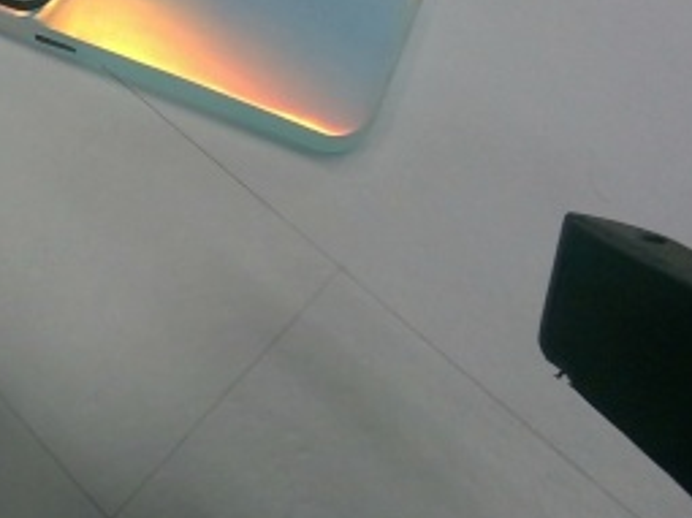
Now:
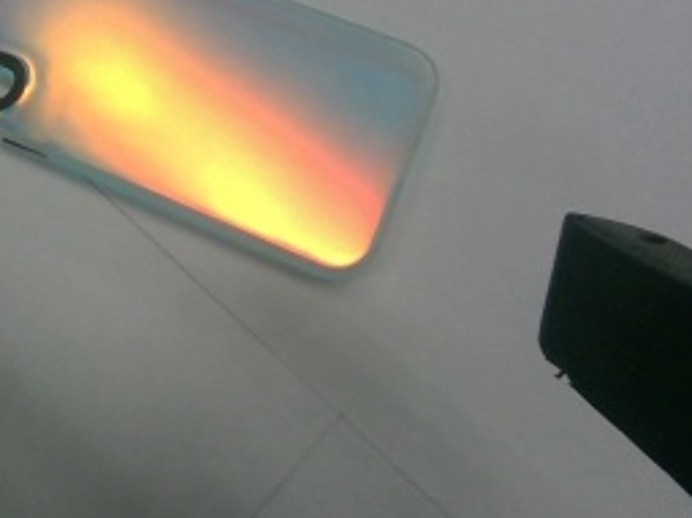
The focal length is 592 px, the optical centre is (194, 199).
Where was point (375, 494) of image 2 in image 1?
[372, 330]
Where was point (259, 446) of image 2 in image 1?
[268, 291]
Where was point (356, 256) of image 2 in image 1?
[352, 129]
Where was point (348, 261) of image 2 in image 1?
[345, 132]
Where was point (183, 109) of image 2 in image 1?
[198, 10]
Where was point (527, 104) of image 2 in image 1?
[504, 6]
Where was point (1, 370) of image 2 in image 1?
[36, 233]
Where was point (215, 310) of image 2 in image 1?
[228, 180]
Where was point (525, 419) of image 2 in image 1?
[503, 265]
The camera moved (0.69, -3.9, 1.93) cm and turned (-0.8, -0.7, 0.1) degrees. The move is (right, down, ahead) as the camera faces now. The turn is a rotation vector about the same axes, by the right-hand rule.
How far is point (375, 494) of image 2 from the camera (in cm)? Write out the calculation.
Same point in image 1: (372, 330)
Lens distortion: small
Corrected for the turn = (372, 330) rotated by (0.8, 0.7, -0.1) degrees = (380, 322)
Shift in y = 322 − 494 = -172 px
Pixels from centre = 322 − 199 = 123 px
Depth = (focal length × move down − pixels from centre × move ahead) / shift = (592 × (-3.9) − 123 × 1.93) / (-172) = (-2308.8 − 237.39) / (-172) = -2546.19 / (-172) = 14.8 cm
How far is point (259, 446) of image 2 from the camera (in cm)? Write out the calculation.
Same point in image 1: (268, 291)
Lens distortion: small
Corrected for the turn = (268, 291) rotated by (0.8, 0.7, -0.1) degrees = (275, 283)
Shift in y = 283 − 446 = -163 px
Pixels from centre = 283 − 199 = 84 px
Depth = (focal length × move down − pixels from centre × move ahead) / shift = (592 × (-3.9) − 84 × 1.93) / (-163) = (-2308.8 − 162.12) / (-163) = -2470.92 / (-163) = 15.2 cm
